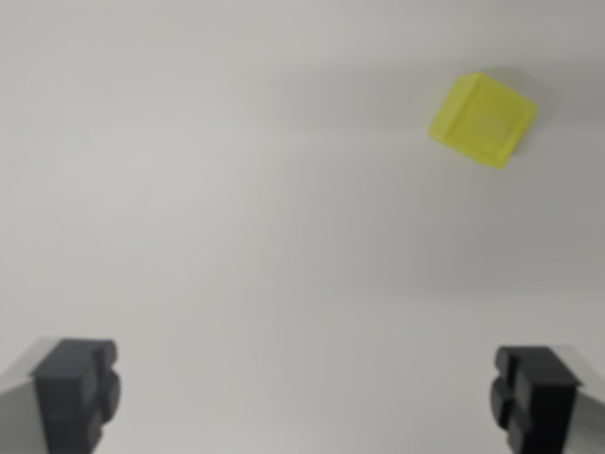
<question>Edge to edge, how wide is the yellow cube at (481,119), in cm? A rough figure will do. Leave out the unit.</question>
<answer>6</answer>
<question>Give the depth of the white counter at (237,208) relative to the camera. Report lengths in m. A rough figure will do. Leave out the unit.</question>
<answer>0.43</answer>
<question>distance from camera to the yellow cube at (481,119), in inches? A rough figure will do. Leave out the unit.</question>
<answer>14</answer>
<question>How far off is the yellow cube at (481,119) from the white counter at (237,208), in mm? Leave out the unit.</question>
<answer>217</answer>
